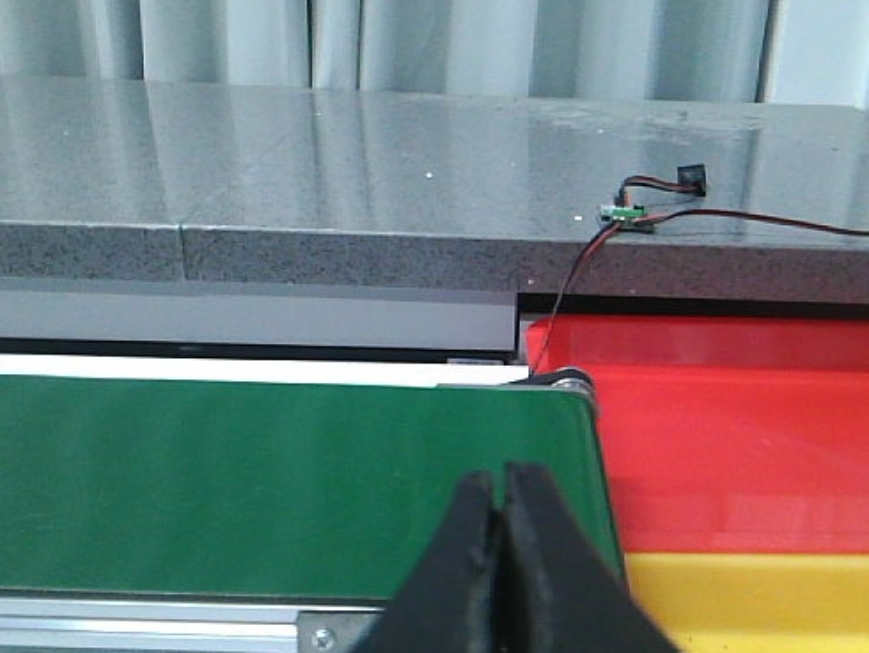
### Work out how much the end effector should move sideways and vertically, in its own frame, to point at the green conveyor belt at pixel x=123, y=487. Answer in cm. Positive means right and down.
-14.9, +11.8

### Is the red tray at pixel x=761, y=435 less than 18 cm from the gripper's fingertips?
No

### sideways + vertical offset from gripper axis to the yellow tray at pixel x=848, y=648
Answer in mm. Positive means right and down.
+141, +192

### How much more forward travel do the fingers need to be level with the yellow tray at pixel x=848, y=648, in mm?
193

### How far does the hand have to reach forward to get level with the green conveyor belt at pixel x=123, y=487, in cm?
19.6

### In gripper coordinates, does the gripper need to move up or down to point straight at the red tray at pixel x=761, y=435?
down

